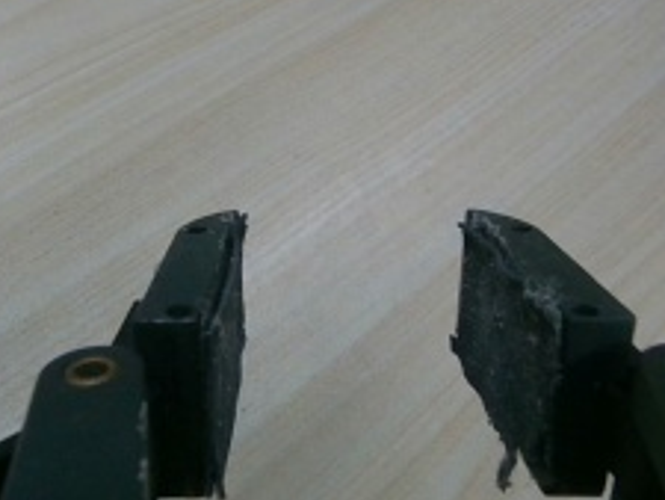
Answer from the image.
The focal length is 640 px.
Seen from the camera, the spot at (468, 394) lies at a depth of 155 millimeters.
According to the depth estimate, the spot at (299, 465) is 141 millimeters from the camera.
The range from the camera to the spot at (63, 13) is 192 millimeters.
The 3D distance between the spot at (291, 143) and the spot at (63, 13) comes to 85 millimeters.
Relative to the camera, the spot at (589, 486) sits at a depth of 77 millimeters.
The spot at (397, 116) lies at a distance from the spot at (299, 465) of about 105 millimeters.
